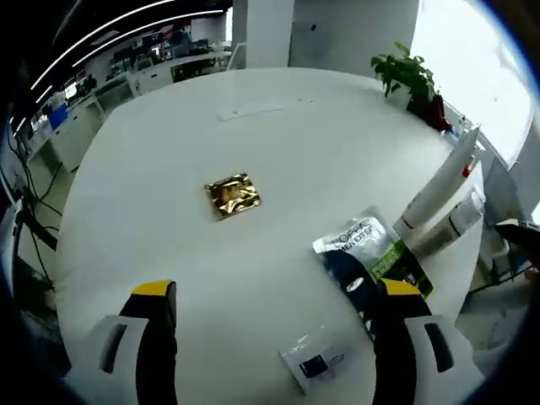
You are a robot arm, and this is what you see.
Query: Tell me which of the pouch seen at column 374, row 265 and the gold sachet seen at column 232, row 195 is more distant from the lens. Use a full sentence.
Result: Checking the pouch seen at column 374, row 265 against the gold sachet seen at column 232, row 195, the farther from the camera turns out to be the gold sachet.
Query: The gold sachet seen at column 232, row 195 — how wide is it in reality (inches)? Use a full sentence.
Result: A grasp on the gold sachet seen at column 232, row 195 requires a jaw opening of about 2.4in.
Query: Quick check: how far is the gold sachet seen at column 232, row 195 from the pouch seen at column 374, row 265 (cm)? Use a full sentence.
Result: The distance separating the gold sachet seen at column 232, row 195 and the pouch seen at column 374, row 265 is roughly 19.7cm.
